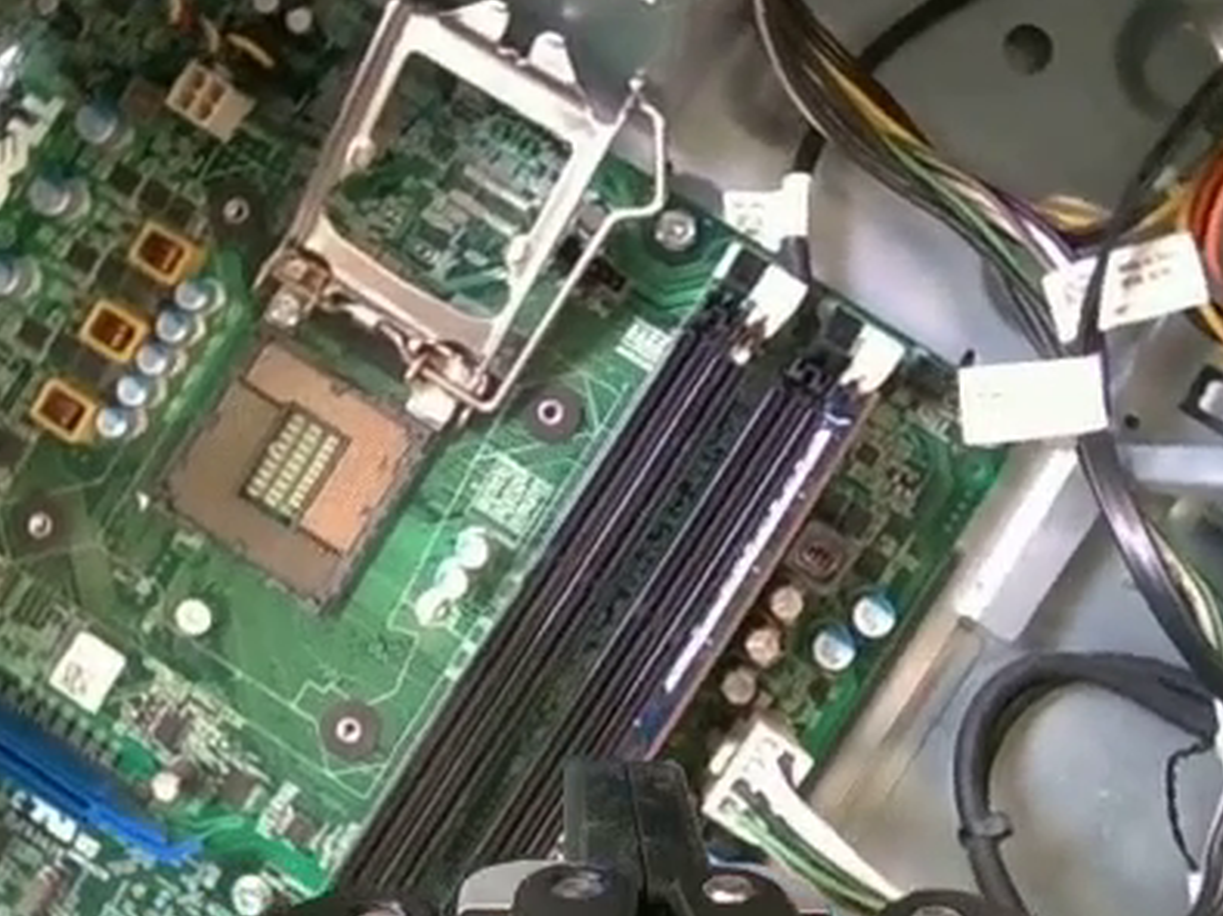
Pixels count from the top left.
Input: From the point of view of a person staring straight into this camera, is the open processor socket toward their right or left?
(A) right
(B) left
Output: (A) right
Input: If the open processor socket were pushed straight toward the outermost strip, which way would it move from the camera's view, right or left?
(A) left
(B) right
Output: (B) right
